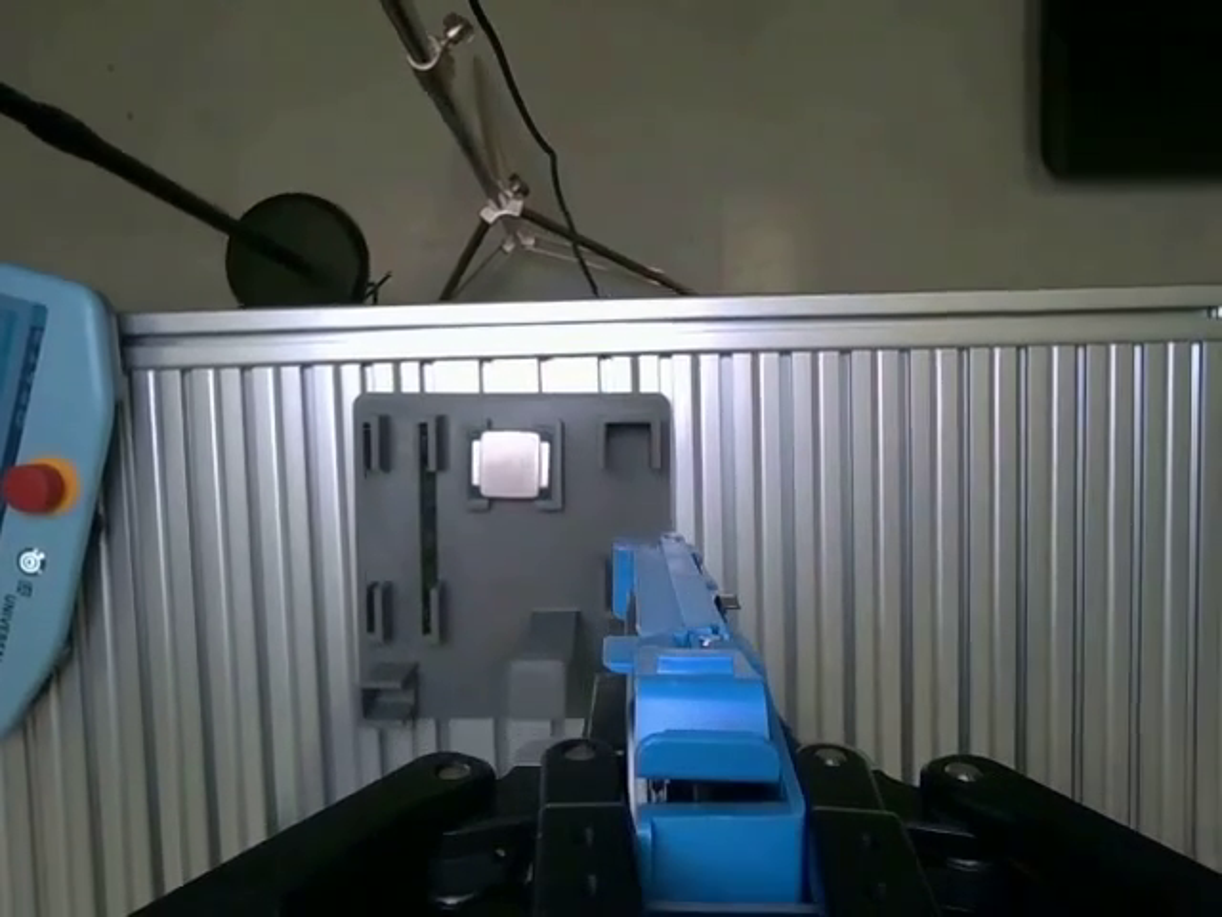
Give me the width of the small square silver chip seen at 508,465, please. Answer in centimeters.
5

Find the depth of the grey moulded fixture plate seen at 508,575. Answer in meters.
0.49

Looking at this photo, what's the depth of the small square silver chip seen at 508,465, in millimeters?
482

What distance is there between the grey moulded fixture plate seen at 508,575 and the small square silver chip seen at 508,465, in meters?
0.07

